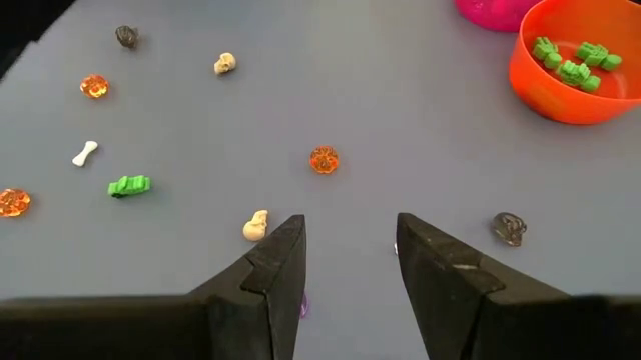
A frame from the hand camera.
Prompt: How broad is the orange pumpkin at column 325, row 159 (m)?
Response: Best guess: 0.024 metres.

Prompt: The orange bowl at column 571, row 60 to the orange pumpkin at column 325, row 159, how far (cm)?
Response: It comes to 25.2 centimetres.

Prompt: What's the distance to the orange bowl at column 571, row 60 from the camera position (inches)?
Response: Its depth is about 11.8 inches.

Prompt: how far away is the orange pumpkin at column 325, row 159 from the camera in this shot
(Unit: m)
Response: Roughly 0.266 metres from the viewpoint.

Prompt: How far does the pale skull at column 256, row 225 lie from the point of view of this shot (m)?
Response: Close to 0.240 metres.

